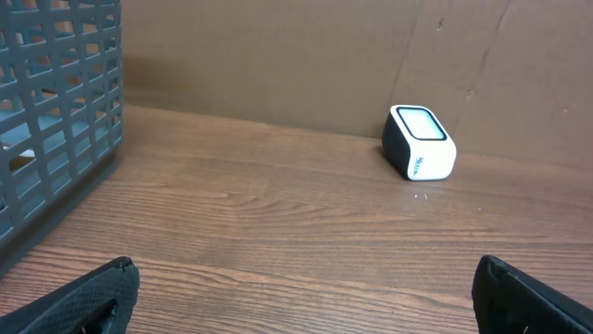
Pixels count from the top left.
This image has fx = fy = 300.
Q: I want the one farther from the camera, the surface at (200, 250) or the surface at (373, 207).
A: In this photo, of the surface at (200, 250) and the surface at (373, 207), the more distant one is the surface at (373, 207).
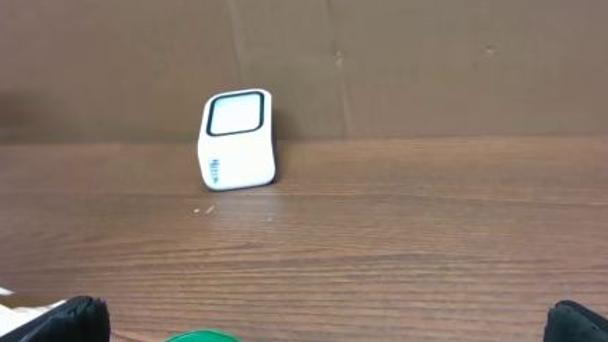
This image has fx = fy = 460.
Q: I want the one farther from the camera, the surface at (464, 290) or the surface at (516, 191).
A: In this photo, of the surface at (464, 290) and the surface at (516, 191), the more distant one is the surface at (516, 191).
